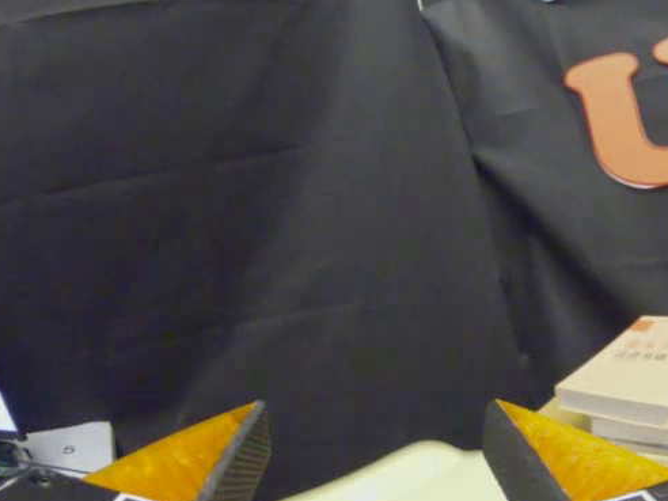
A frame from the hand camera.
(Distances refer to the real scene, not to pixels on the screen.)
Euclidean distance point <509, 393> to point <272, 212> = 78 centimetres
direct distance point <450, 177>–point <258, 255> = 47 centimetres
viewer distance to point <509, 393> = 102 centimetres
point <549, 288> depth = 93 centimetres
camera-to-point <450, 177> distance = 97 centimetres
